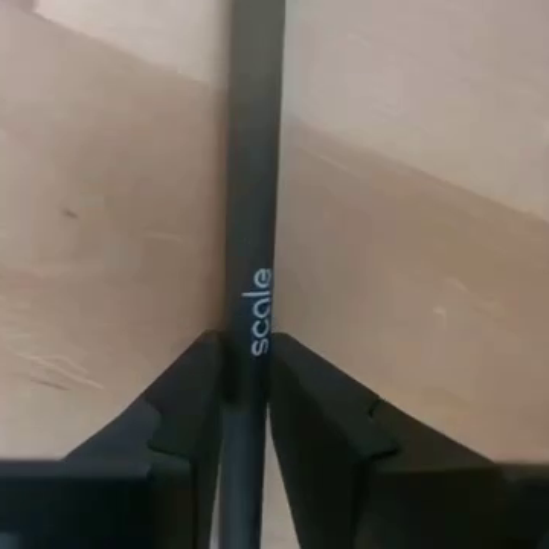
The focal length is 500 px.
> Fingertips: closer than 6 cm to the black pen at (250, 229)?
Yes
